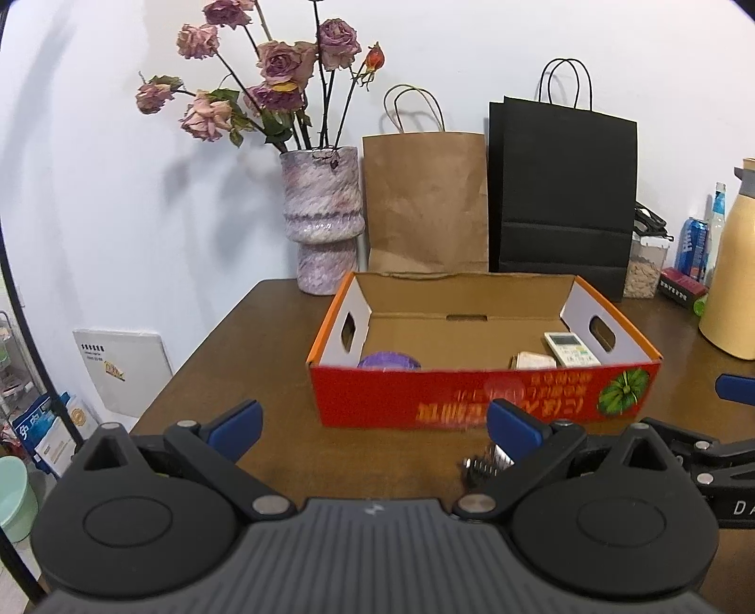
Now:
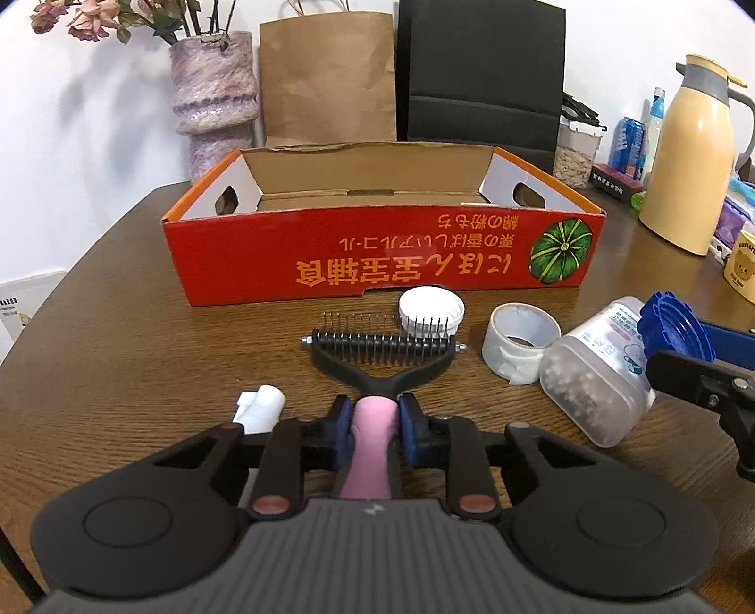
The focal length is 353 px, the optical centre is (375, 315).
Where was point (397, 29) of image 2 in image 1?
[488, 148]
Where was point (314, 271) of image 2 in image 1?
[430, 413]
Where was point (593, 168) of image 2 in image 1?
[661, 276]
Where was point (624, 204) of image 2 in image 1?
[687, 310]
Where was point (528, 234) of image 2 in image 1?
[598, 383]
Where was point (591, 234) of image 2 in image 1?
[649, 376]
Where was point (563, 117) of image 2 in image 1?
[635, 233]
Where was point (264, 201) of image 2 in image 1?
[373, 319]
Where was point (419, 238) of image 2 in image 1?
[515, 391]
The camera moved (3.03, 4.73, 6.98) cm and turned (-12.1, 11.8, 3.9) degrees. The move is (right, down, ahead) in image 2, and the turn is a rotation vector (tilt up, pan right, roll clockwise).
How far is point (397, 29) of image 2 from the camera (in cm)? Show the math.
Same point in image 1: (488, 148)
Lens distortion: too large to triangulate
Estimated depth ≈ 41.3 cm
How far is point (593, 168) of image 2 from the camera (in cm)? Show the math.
Same point in image 1: (661, 276)
Lens distortion: too large to triangulate
Estimated depth ≈ 54.7 cm
